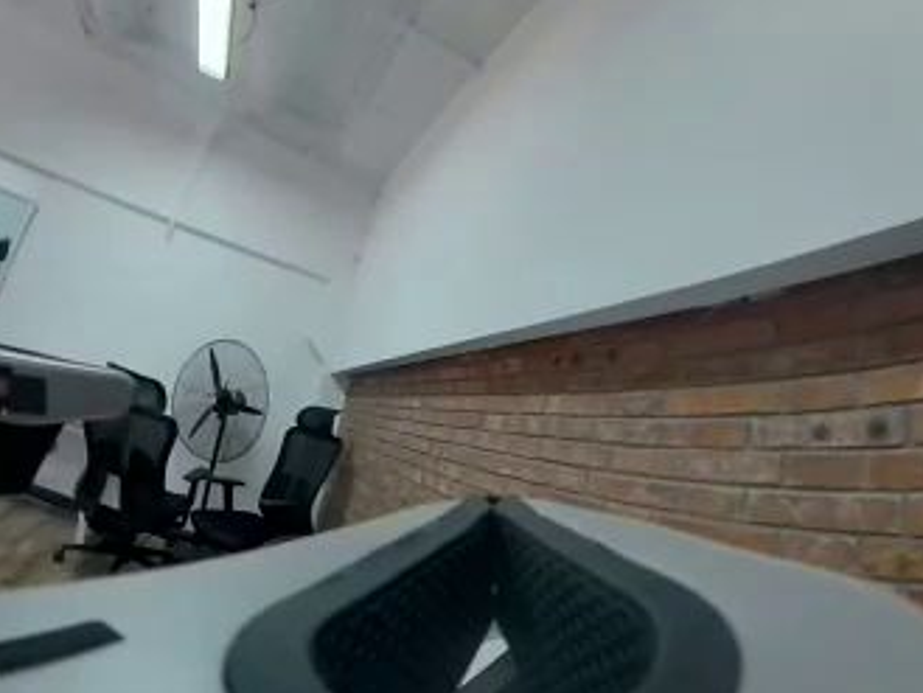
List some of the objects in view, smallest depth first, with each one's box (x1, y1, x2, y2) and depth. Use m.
black office chair: [53, 410, 188, 575]; 1.529 m
black office chair: [191, 407, 342, 553]; 2.256 m
black standing fan: [171, 339, 269, 469]; 2.381 m

